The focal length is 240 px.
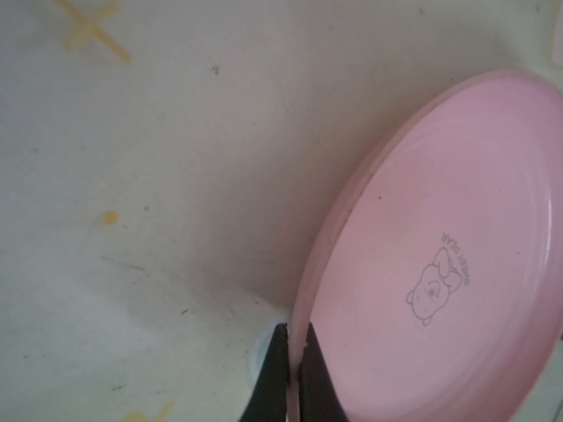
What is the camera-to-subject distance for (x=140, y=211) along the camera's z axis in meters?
0.084

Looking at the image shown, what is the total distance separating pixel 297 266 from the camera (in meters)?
0.107

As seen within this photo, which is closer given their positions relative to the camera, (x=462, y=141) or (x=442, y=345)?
(x=462, y=141)

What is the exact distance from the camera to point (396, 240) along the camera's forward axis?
0.370 feet

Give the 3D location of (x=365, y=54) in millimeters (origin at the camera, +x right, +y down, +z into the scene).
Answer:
(36, -63, 97)

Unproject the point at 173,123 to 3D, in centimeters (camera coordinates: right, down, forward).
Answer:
(-3.6, -2.8, 8.2)

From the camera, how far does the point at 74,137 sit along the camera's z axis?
0.245ft

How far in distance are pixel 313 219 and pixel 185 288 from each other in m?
0.057

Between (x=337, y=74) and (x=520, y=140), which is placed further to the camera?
(x=520, y=140)

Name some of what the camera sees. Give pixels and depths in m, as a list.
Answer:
- pink plate (458, 237): 0.129 m

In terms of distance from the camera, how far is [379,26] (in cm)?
9.7

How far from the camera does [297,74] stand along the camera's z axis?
0.091 meters

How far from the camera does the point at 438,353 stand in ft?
0.472

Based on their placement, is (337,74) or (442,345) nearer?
(337,74)

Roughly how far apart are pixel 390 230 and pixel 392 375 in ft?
0.269

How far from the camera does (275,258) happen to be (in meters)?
0.102

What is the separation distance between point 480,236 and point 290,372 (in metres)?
0.136

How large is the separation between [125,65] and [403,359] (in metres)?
0.178
